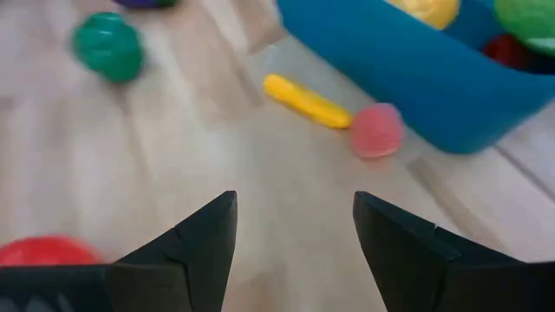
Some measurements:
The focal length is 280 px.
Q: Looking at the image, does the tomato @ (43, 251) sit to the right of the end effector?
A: no
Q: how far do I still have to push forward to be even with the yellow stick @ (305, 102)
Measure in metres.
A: 0.07 m
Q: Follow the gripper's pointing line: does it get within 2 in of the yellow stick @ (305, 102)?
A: yes
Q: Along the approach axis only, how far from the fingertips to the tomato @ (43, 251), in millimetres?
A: 6 mm
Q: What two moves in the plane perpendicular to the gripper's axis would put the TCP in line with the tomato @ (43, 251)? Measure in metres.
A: 0.11 m left / 0.03 m down
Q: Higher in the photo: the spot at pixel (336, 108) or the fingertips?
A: the spot at pixel (336, 108)
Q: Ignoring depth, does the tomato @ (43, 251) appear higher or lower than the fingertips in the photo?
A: lower
